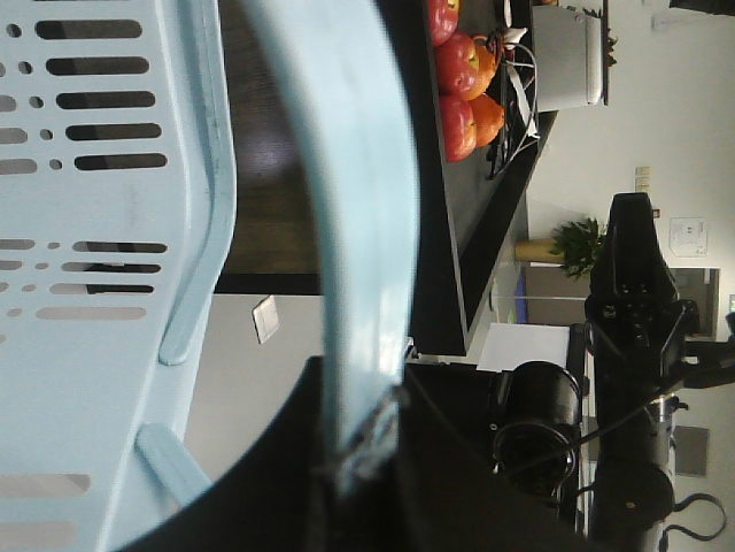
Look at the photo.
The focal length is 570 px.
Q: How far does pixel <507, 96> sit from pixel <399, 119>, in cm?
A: 163.4 cm
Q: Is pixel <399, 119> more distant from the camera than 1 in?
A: Yes
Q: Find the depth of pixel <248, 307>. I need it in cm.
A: 181.4 cm
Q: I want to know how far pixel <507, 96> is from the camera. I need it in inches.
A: 63.0 in
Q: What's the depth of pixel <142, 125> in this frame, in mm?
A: 272 mm
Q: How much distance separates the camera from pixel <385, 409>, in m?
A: 0.091 m
